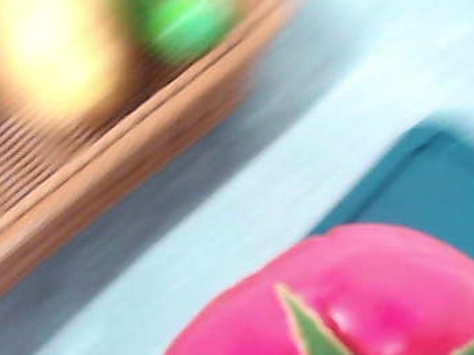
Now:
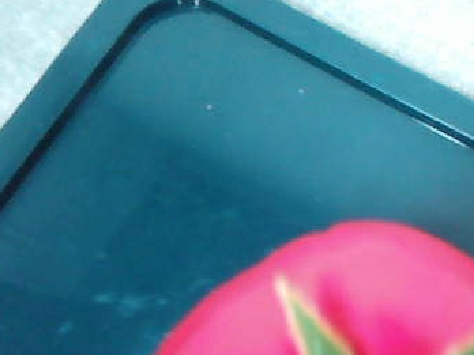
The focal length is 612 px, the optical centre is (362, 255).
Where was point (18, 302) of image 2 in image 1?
hidden
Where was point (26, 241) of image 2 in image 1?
hidden
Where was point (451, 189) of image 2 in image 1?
out of view
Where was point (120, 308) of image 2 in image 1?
hidden
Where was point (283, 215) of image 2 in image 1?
out of view
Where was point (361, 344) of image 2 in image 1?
moved
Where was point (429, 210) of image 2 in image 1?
out of view
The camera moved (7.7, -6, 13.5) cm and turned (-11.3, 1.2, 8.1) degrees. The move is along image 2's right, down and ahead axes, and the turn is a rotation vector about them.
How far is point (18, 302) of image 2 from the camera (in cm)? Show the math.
Match in image 1: hidden, so can't triangulate
Depth by eye ≈ 15.9 cm
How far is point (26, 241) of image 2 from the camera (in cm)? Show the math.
Match in image 1: hidden, so can't triangulate
Depth by eye ≈ 16.3 cm
